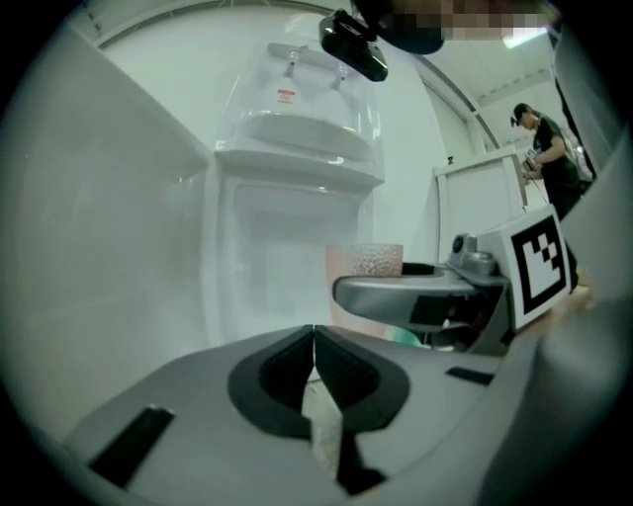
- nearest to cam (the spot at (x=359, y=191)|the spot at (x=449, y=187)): the spot at (x=359, y=191)
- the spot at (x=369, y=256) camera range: 0.11 m
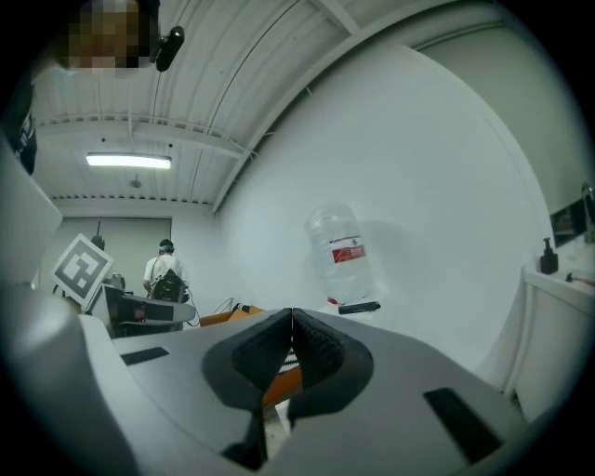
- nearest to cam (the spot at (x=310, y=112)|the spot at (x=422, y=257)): the spot at (x=422, y=257)
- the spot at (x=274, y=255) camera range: 1.40 m
